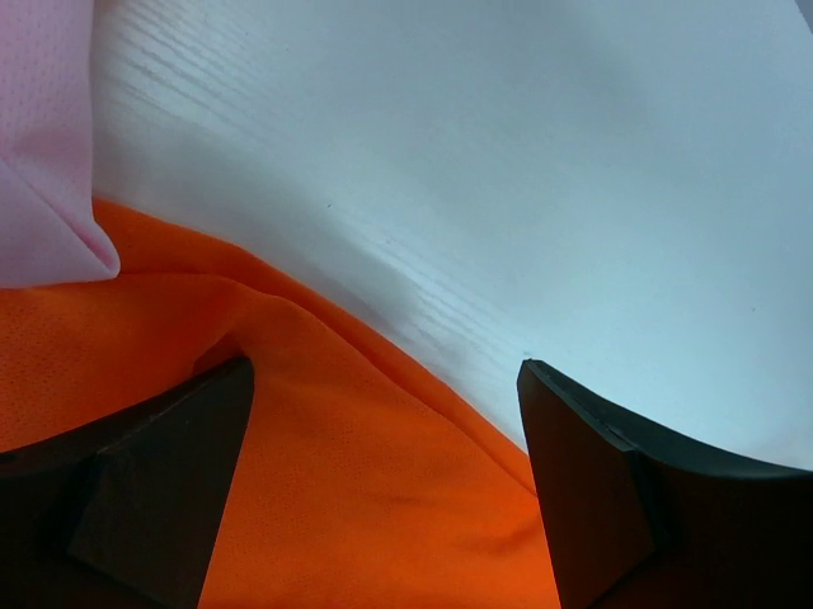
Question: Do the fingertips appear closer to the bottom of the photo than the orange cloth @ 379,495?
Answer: No

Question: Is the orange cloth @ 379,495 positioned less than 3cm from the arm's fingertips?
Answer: No

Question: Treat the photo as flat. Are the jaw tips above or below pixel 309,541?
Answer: Above

